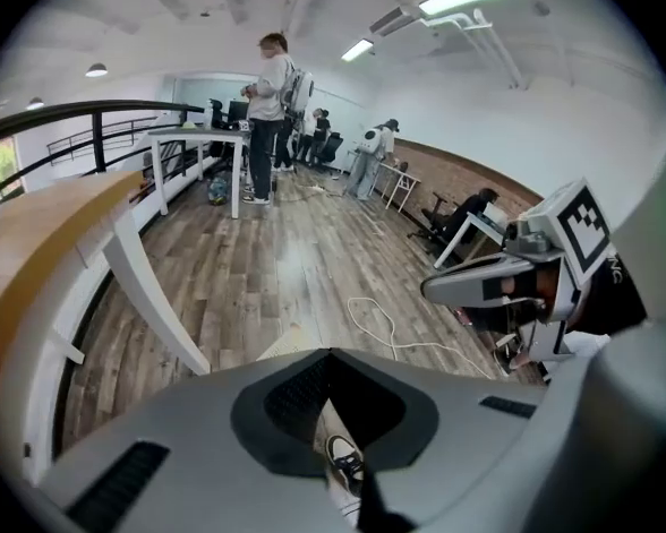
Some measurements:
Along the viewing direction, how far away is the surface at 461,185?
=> Its depth is about 220.8cm.
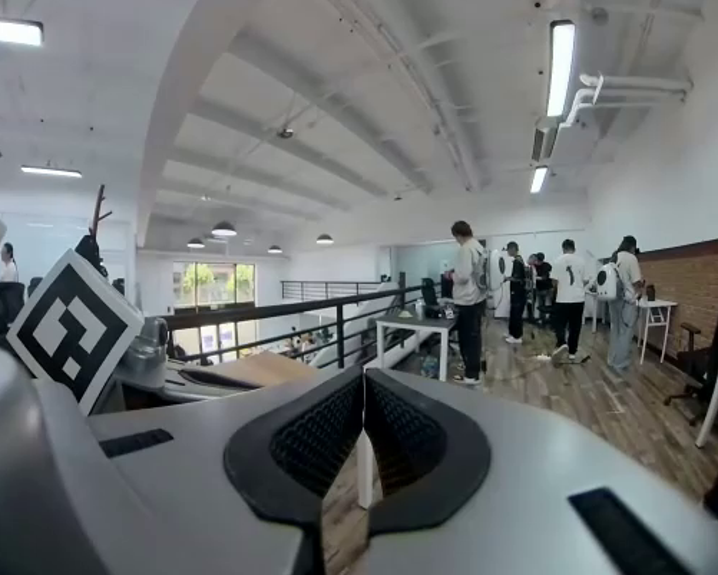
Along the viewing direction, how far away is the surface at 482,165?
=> Its depth is about 382.5cm.
